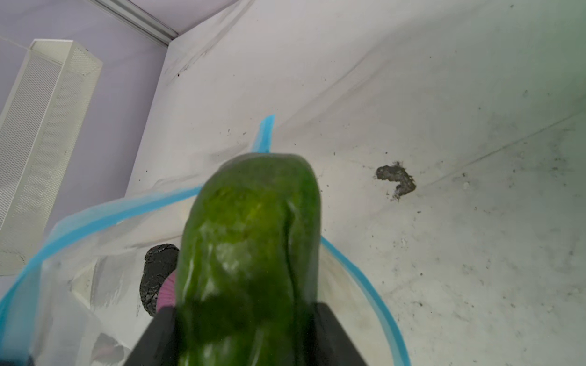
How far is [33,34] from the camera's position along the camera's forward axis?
0.478 m

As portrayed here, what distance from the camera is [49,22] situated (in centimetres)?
49.4

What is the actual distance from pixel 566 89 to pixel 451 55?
7.1cm

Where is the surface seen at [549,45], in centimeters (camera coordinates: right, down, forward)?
(15.7, -8.2, 21.6)

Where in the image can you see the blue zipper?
(89, 218)

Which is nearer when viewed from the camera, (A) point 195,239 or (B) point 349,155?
(A) point 195,239

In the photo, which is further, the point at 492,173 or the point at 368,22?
the point at 368,22

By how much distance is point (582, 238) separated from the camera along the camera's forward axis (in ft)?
0.632

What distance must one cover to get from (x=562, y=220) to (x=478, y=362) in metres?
0.086

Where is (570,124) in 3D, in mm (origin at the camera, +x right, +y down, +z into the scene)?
(153, -33, 204)

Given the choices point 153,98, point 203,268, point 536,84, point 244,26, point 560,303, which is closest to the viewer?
point 203,268

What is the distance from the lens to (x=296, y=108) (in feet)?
1.119

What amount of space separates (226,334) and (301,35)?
0.347m

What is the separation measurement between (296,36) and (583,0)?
0.240 metres

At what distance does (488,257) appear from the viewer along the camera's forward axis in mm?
215

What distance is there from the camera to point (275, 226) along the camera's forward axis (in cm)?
8.3

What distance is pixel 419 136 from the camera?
0.253m

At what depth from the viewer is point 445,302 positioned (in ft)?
0.730
